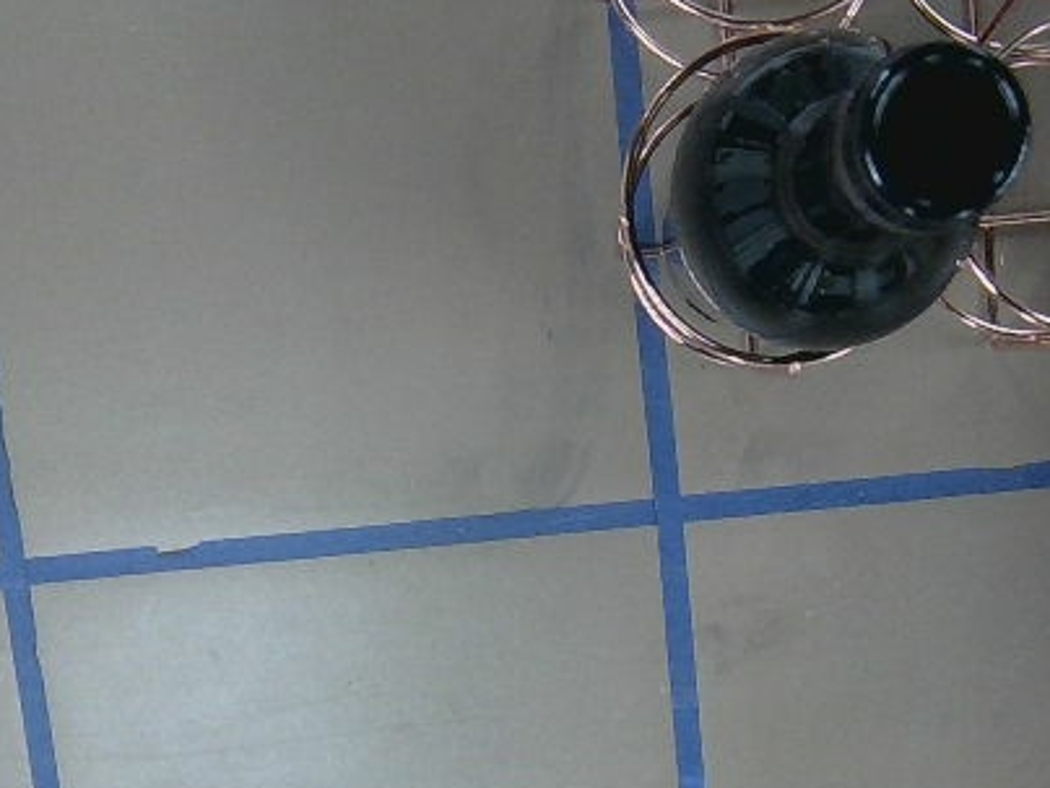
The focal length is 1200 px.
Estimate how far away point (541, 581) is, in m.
0.446
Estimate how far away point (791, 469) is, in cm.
44.1
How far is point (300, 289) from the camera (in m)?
0.433
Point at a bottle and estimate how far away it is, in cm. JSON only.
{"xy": [845, 159], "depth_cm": 18.8}
